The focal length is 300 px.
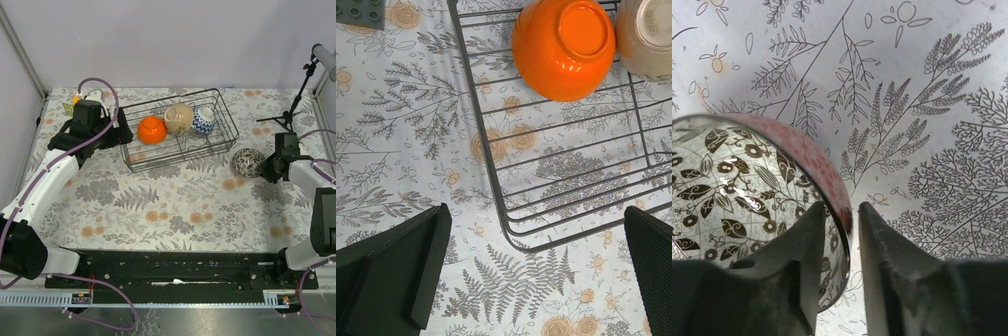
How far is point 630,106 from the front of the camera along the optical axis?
379 millimetres

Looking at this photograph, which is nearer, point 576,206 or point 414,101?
point 414,101

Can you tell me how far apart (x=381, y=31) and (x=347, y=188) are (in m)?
0.16

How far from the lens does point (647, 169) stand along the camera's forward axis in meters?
0.38

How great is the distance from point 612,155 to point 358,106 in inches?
11.51

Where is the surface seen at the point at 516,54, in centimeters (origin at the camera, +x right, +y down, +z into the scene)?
(1.4, -11.7, 31.4)

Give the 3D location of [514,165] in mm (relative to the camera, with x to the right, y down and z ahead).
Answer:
(12, -3, 321)

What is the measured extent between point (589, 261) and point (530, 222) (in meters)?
0.09

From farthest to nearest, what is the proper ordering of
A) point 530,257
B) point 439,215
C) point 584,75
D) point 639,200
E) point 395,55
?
point 639,200 → point 530,257 → point 395,55 → point 584,75 → point 439,215

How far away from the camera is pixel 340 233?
12.33 inches

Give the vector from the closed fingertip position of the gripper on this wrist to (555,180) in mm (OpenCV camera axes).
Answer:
(47, -6, 209)

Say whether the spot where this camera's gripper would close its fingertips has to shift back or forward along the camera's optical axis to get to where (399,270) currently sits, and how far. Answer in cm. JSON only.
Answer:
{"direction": "back", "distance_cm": 4.8}

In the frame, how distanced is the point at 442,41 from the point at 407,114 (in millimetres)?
88

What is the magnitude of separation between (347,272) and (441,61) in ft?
0.97

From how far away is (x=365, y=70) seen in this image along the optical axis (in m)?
0.32

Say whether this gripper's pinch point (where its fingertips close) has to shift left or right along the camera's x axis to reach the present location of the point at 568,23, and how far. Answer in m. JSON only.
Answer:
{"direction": "right", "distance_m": 0.045}

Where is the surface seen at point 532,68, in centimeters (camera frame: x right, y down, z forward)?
(3.0, -10.1, 30.5)

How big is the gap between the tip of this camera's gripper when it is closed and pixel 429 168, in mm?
205

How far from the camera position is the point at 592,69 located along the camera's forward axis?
296 millimetres

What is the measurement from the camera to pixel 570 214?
361 millimetres

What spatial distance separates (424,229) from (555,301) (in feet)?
0.95

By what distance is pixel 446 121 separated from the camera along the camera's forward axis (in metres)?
0.33

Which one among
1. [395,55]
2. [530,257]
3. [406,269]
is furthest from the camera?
[530,257]

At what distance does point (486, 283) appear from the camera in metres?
0.34

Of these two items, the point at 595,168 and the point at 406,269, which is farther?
the point at 595,168

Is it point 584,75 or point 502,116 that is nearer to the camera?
point 584,75

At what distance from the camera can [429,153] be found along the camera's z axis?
1.082ft
